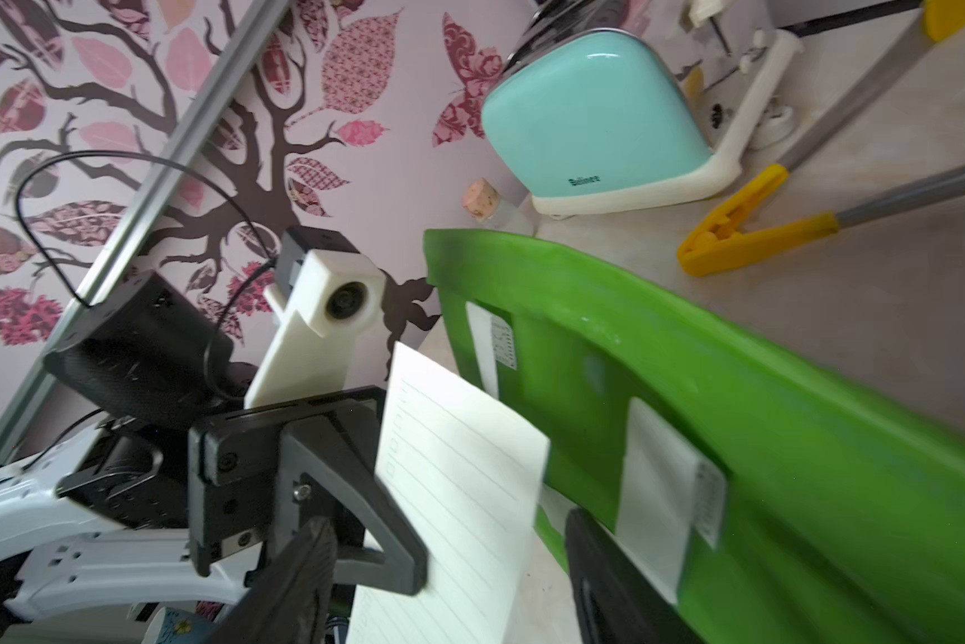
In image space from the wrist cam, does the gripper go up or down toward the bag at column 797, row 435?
Up
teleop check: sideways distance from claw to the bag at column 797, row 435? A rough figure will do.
Right: 68 millimetres
